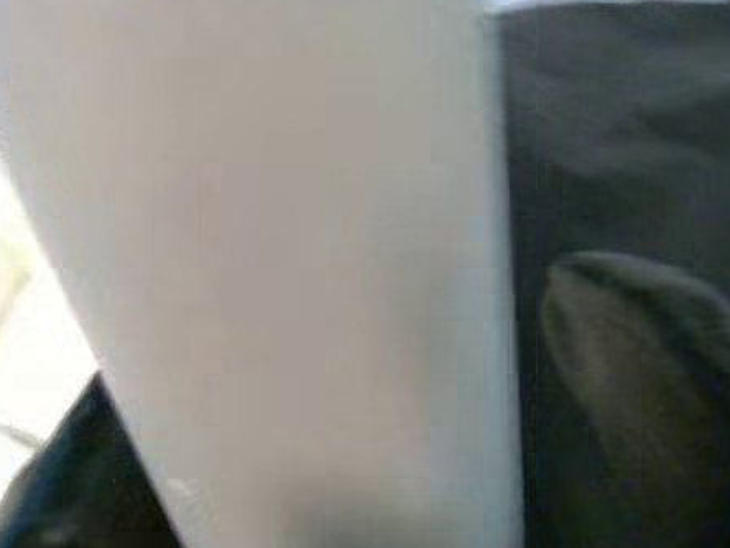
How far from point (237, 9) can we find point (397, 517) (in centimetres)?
4.5

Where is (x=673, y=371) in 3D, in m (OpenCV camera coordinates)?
(0.031, 0.010, 0.070)

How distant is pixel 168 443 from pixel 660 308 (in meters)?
0.053

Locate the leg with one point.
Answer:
(278,226)

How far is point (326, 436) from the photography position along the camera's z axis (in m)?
0.056

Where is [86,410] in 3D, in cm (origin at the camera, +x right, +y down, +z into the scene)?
(-2.8, 1.4, 6.7)

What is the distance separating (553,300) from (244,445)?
0.058m

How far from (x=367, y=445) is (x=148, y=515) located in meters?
0.024

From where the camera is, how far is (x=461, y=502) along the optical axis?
0.065m

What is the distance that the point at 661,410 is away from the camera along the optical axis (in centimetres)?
7.2

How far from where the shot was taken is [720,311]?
7.4 cm

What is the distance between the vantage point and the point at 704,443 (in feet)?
0.219

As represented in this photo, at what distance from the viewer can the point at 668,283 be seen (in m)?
0.079

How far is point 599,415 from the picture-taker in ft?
0.280

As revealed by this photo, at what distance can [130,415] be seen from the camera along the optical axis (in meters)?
0.060
